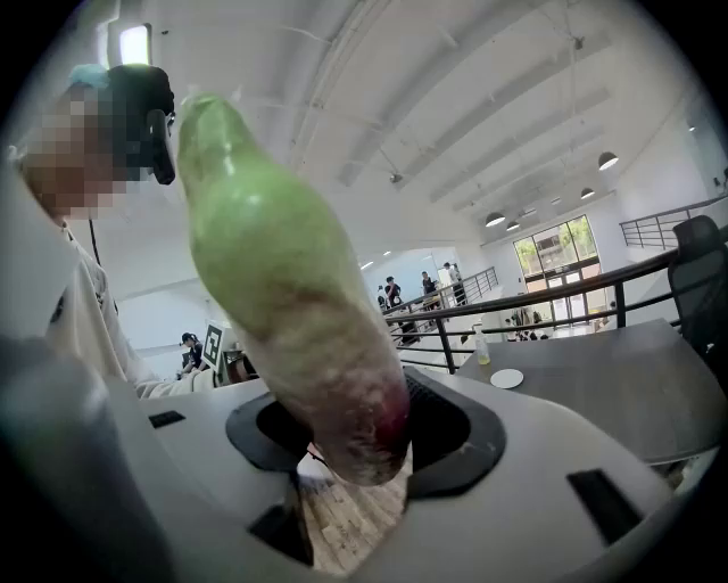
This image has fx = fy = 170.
the spot at (x=422, y=232) vs the spot at (x=369, y=205) depth delta = 0.90m
farther object (the spot at (x=361, y=221) | the spot at (x=503, y=187)) = The spot at (x=503, y=187)
the spot at (x=422, y=232) to the spot at (x=371, y=230) straight line = 1.74m
